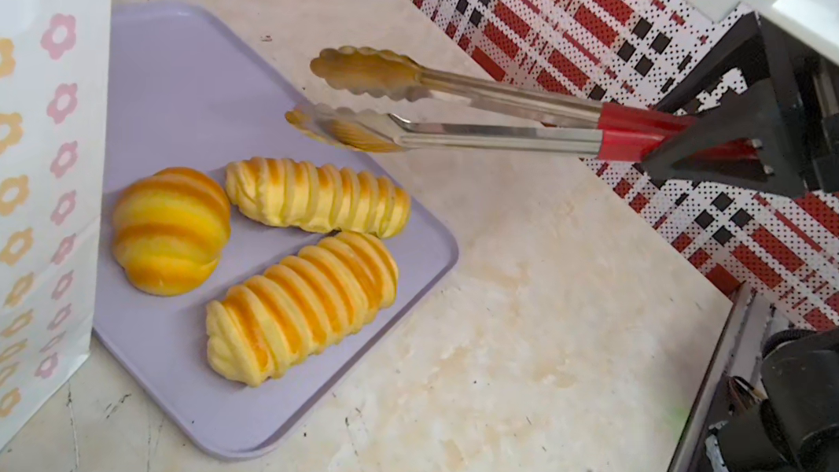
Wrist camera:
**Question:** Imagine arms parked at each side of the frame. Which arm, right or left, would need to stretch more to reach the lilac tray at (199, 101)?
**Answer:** Right.

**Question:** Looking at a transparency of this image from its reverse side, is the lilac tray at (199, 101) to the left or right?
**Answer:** Right.

